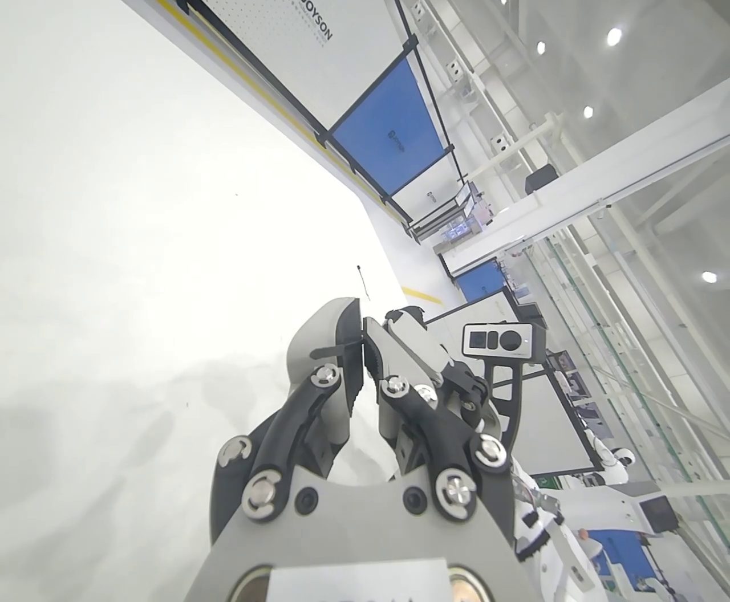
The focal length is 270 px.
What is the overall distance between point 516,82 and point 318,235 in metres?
5.14

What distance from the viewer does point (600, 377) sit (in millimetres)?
3854

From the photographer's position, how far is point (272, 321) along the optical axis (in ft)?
0.91

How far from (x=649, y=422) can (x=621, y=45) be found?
452.2cm

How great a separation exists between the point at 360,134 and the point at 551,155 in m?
3.12

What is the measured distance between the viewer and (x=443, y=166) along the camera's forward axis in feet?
10.38

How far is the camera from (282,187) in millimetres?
403

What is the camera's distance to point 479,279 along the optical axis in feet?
13.42

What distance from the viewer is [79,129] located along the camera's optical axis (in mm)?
190

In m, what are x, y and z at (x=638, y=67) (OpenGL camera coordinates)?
(2.569, 2.302, -2.161)

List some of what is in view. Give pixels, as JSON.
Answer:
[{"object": "thin black zip tie", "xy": [359, 268]}]

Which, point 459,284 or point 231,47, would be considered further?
point 459,284

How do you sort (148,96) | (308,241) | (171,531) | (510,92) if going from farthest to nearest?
(510,92) → (308,241) → (148,96) → (171,531)

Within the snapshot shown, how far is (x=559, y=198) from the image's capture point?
285.2 cm

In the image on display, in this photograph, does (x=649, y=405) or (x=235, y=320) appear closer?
(x=235, y=320)

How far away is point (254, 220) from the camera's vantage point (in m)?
0.32

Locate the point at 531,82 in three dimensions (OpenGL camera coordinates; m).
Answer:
(2.455, 3.353, -3.570)

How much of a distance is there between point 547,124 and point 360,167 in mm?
2891
